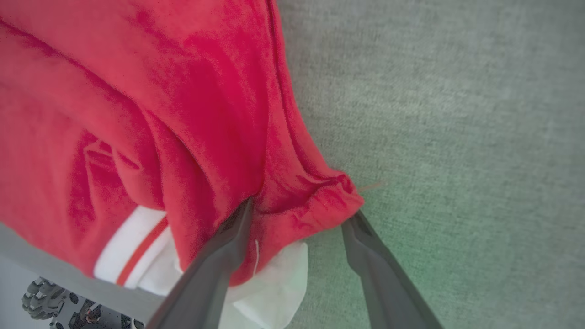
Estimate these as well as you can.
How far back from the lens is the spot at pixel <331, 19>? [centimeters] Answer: 8.2
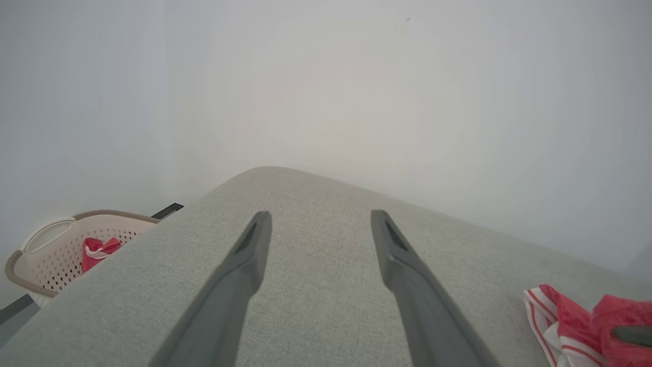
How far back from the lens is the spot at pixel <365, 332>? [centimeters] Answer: 23.7
